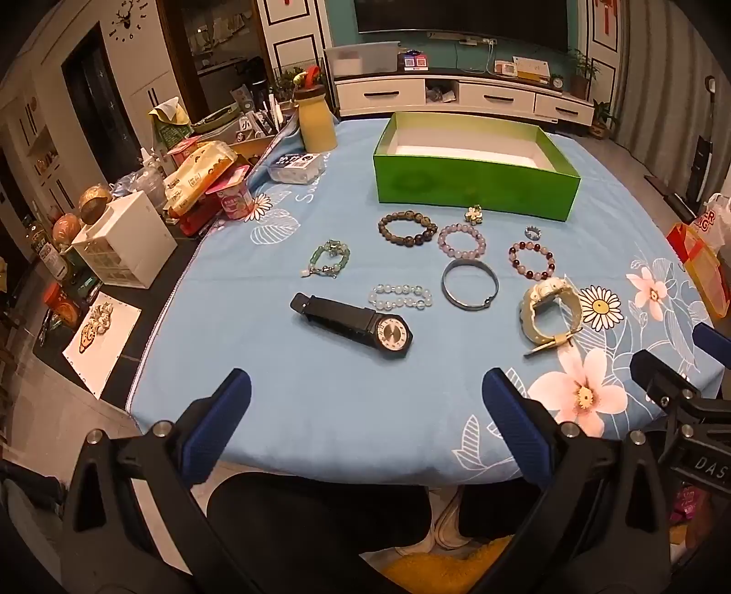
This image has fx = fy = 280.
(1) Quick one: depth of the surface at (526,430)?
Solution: 6.9 centimetres.
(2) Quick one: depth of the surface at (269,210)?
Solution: 39.7 centimetres.
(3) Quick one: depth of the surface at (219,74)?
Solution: 218.2 centimetres.
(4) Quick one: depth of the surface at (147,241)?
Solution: 32.0 centimetres.
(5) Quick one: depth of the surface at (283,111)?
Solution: 51.5 centimetres.
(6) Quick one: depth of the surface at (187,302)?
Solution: 29.9 centimetres.
